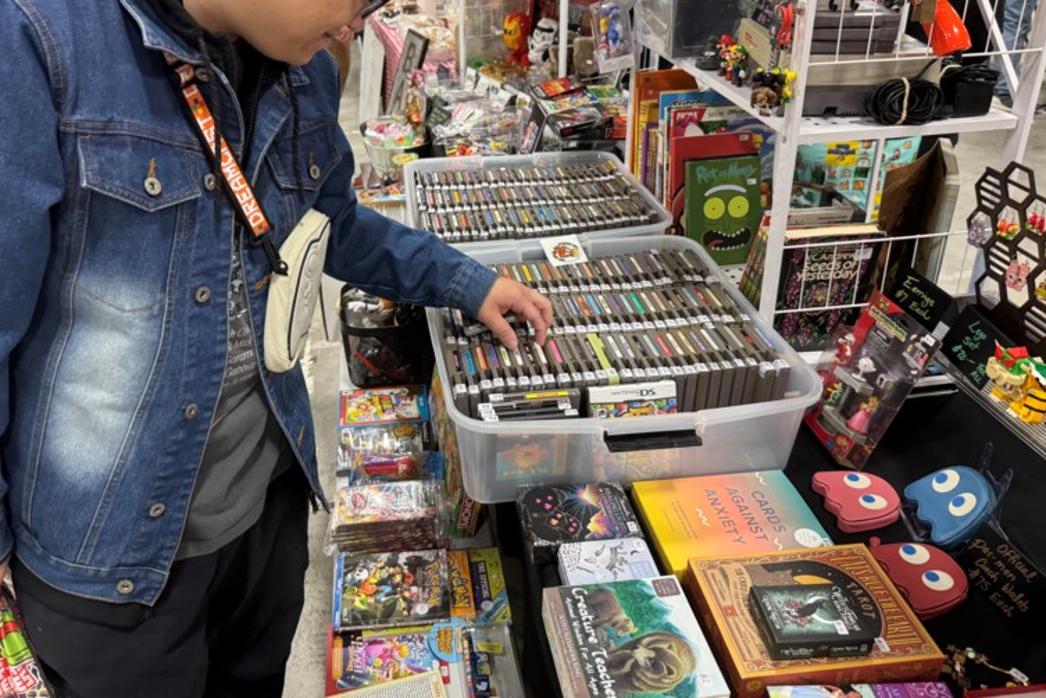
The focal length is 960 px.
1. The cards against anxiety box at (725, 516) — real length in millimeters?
199 millimeters
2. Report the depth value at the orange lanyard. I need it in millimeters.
876 millimeters
